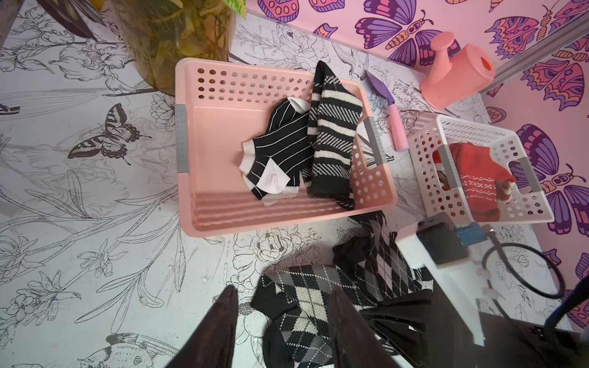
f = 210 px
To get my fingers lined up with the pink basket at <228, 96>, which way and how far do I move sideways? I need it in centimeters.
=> Left by 8.8 cm
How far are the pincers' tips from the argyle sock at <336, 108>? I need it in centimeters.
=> 29.9 cm
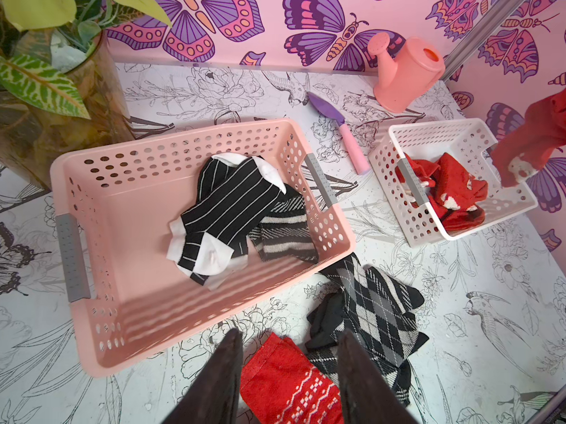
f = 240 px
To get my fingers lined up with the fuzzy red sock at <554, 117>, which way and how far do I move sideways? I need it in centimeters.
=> Right by 33.1 cm
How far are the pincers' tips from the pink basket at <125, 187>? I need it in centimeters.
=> 32.9 cm
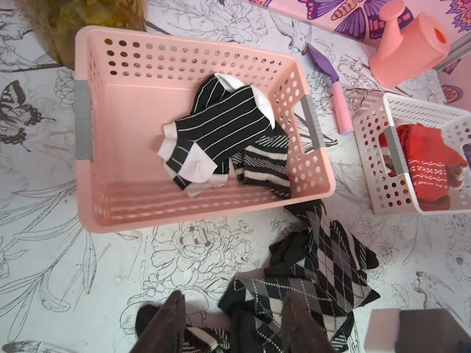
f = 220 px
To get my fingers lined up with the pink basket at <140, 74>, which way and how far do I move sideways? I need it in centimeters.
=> Left by 13.0 cm
